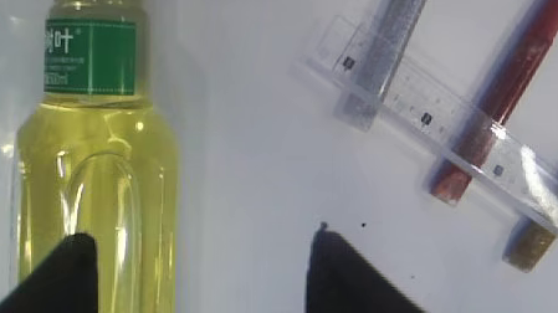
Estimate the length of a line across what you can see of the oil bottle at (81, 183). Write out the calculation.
Real span: about 6.3 cm
Edge pixels: (16, 183), (177, 183)
Span in pixels = 177 - 16 = 161 px
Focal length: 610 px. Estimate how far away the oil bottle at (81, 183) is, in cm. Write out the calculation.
Depth = focal length * real span / span in pixels = 610 * 6.3 / 161 = 23.9 cm
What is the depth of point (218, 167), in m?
0.287
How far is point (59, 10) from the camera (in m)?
0.221
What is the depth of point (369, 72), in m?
0.295
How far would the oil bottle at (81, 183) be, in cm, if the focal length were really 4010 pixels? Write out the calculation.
Depth = focal length * real span / span in pixels = 4010 * 6.3 / 161 = 156.9 cm
